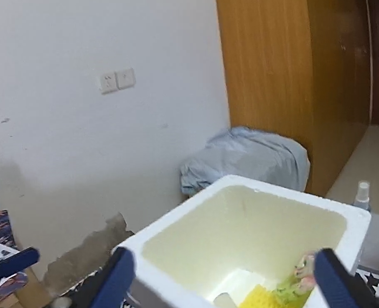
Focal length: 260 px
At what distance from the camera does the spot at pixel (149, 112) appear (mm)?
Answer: about 1275 mm
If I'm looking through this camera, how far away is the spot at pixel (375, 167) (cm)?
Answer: about 195.4 cm
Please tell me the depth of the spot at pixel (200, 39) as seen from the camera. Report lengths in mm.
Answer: about 1422 mm
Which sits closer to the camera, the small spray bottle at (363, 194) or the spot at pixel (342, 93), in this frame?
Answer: the small spray bottle at (363, 194)
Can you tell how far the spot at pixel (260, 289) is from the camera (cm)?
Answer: about 27.9 cm
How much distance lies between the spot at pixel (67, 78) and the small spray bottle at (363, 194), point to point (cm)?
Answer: about 107.8 cm
